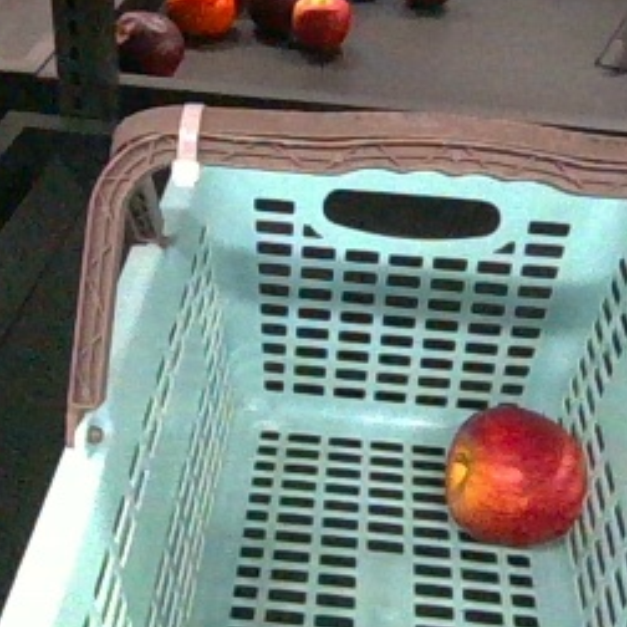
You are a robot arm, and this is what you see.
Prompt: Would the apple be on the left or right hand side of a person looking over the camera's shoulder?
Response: right

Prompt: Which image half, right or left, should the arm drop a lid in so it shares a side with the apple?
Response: right

